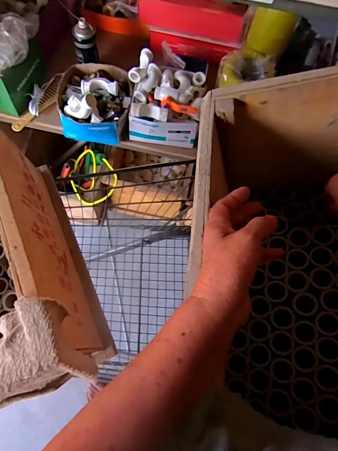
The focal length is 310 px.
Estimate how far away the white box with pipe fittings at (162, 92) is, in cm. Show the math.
Endpoints: (150, 49), (150, 143)
Actual span ≈ 27.2 cm
Span in the image = 143 - 49 = 94 px
Distance from the camera = focal length · actual span / span in the image = 310 · 27.2 / 94 = 89.7 cm
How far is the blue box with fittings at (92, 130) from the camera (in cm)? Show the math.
Endpoints: (93, 63), (93, 142)
Actual span ≈ 22.3 cm
Span in the image = 142 - 63 = 79 px
Distance from the camera = focal length · actual span / span in the image = 310 · 22.3 / 79 = 87.5 cm
